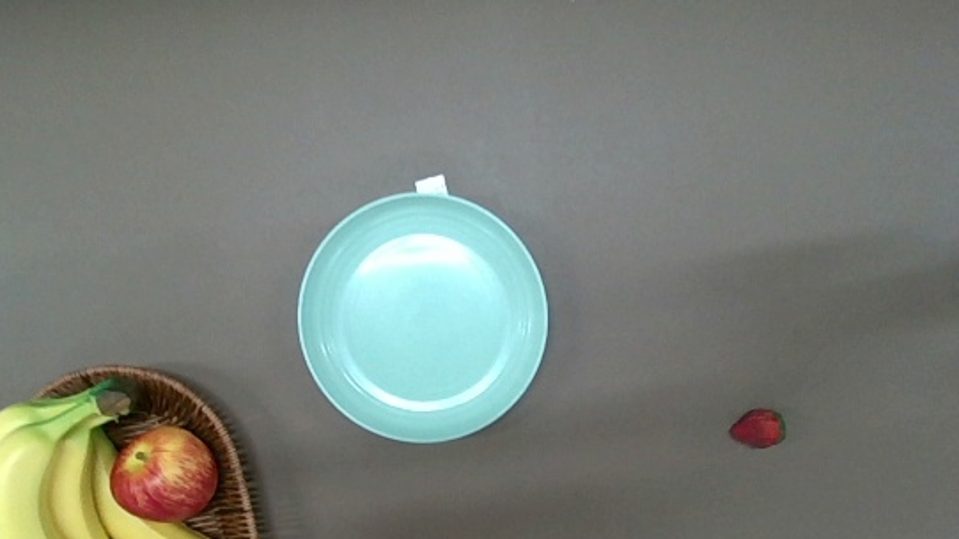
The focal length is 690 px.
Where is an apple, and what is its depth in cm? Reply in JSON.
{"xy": [163, 474], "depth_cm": 52.1}
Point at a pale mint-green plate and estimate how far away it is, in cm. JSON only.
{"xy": [424, 307], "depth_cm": 56.1}
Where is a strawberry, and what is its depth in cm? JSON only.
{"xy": [759, 429], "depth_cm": 54.9}
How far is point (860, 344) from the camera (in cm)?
55.5
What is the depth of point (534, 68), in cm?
54.3
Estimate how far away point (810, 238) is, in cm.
54.7
